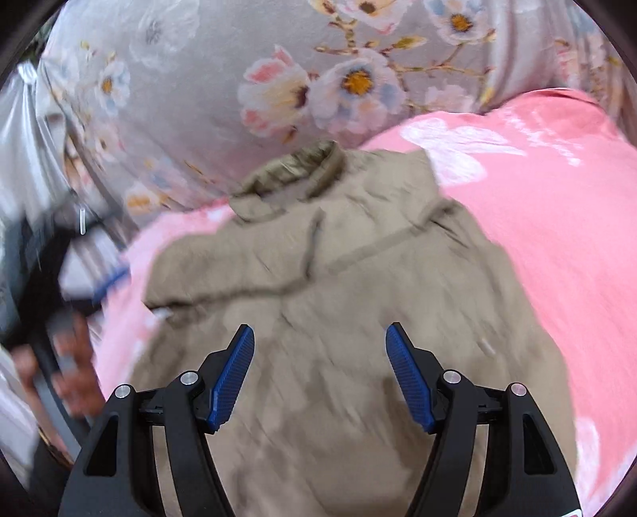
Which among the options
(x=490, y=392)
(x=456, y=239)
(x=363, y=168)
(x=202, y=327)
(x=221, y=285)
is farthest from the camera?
(x=363, y=168)

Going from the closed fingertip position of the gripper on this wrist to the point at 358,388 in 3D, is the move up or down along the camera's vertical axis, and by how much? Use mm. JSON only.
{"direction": "down", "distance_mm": 44}

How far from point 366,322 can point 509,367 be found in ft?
0.37

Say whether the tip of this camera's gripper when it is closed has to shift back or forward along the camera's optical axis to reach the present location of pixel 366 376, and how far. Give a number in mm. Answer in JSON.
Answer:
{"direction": "forward", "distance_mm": 23}

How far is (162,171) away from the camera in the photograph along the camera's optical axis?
0.58m

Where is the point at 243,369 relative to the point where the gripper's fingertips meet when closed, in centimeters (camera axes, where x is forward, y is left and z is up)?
(-3.2, 3.4, -0.8)

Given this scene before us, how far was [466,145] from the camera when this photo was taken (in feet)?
1.16

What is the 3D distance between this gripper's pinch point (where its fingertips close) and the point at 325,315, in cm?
8.6

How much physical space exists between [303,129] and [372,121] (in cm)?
16.4

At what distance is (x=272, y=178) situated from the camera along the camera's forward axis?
47.6 cm

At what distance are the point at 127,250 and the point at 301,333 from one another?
0.80 metres

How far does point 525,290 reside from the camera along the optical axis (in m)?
0.16

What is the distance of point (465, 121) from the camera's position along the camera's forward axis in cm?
41.7

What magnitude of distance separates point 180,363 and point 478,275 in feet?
1.13

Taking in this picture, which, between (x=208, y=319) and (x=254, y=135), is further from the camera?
(x=254, y=135)

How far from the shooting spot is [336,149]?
1.191 feet

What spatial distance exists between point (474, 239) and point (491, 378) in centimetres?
13.5

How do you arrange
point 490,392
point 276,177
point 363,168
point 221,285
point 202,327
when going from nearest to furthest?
point 490,392 < point 202,327 < point 221,285 < point 363,168 < point 276,177

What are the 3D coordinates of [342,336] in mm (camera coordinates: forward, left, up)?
(186, -18, -54)

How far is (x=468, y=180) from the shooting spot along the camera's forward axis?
292 millimetres

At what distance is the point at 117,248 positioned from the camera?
0.67 m

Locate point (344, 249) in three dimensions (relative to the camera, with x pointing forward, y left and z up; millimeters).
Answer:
(278, -28, 20)

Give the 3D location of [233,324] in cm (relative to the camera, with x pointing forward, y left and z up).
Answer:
(26.4, 9.9, -6.5)

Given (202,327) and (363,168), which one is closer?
(202,327)

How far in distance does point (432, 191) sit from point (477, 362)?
0.687ft

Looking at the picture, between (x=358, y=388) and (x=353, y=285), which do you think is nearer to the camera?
(x=358, y=388)

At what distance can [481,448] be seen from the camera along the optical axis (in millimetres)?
85
